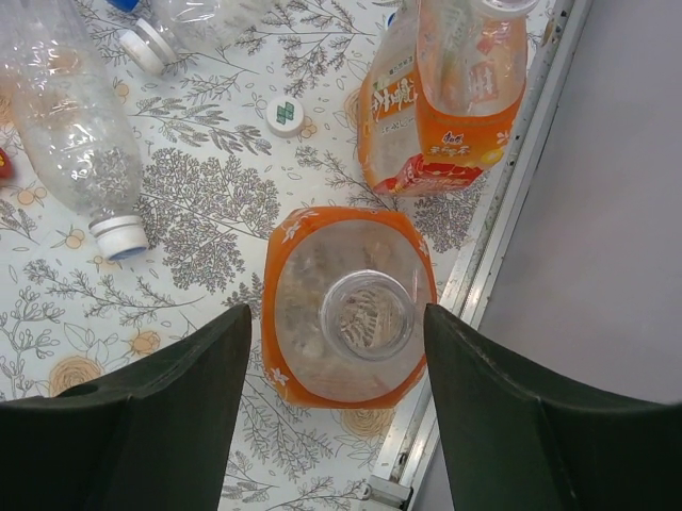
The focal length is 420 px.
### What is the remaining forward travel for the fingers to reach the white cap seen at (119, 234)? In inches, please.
4.1

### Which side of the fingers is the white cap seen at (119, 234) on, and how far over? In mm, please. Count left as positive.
+143

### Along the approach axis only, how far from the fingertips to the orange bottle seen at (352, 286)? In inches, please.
0.5

